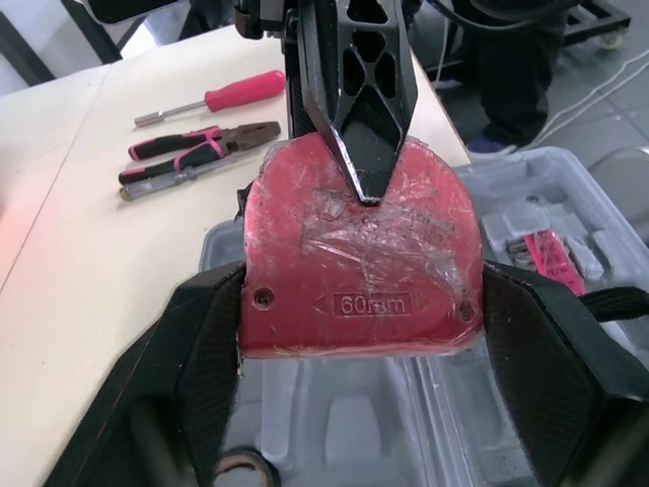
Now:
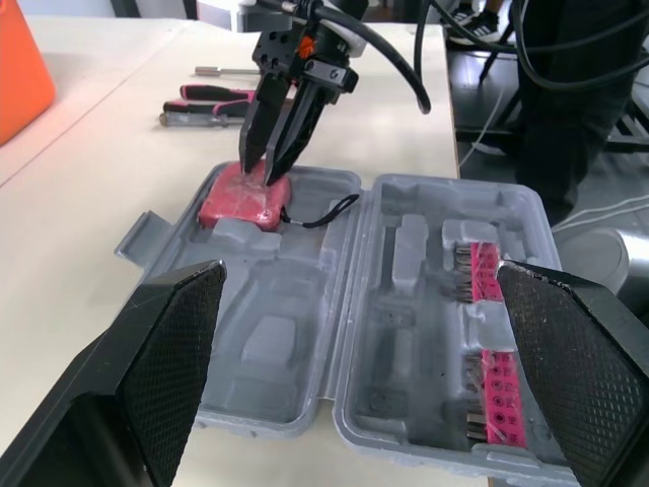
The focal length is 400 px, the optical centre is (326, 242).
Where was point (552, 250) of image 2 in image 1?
[617, 215]
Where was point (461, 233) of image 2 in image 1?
[509, 228]
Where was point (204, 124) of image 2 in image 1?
[170, 184]
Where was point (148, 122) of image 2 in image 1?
[109, 201]
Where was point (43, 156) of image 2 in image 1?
[10, 282]
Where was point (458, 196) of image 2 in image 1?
[484, 181]
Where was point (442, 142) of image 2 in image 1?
[433, 118]
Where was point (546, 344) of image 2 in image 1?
on the gripper
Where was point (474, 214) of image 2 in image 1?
[506, 195]
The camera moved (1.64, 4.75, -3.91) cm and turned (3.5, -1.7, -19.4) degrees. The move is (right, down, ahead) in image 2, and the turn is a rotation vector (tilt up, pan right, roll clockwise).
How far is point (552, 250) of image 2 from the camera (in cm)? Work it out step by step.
Same point in image 1: (617, 215)
Lens distortion: small
Without the rotation = (617, 215) rotated by (-3.5, 1.7, 19.4) degrees = (625, 342)
Disparity in y = 342 − 250 = 92 px
Pixels from centre = 342 − 242 = 100 px
Depth = (focal length × move down − pixels from centre × move ahead) ÷ disparity = (400 × 4.75 − 100 × (-3.91)) ÷ 92 = (1900 − (-391)) ÷ 92 = 2291 ÷ 92 = 24.9 cm
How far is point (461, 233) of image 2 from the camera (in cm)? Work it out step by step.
Same point in image 1: (509, 228)
Lens distortion: small
Without the rotation = (509, 228) rotated by (-3.5, 1.7, 19.4) degrees = (514, 317)
Disparity in y = 317 − 233 = 84 px
Pixels from centre = 317 − 242 = 75 px
Depth = (focal length × move down − pixels from centre × move ahead) ÷ disparity = (400 × 4.75 − 75 × (-3.91)) ÷ 84 = (1900 − (-293.25)) ÷ 84 = 2193.25 ÷ 84 = 26.1 cm
